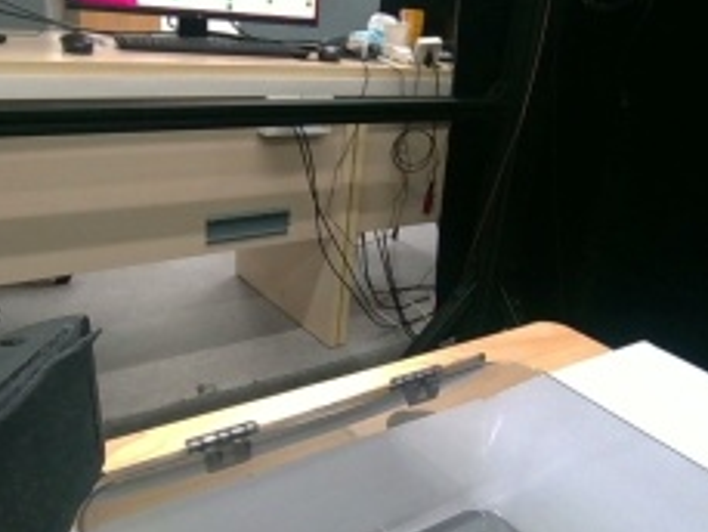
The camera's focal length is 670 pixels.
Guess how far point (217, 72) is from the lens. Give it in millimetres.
around 1349 millimetres
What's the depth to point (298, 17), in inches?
around 69.1 inches
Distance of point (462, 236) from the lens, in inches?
around 61.1 inches
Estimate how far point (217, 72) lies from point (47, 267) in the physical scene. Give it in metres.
around 0.523 metres
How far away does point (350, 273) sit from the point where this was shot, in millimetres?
around 1783 millimetres
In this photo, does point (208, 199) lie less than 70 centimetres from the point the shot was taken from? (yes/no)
no
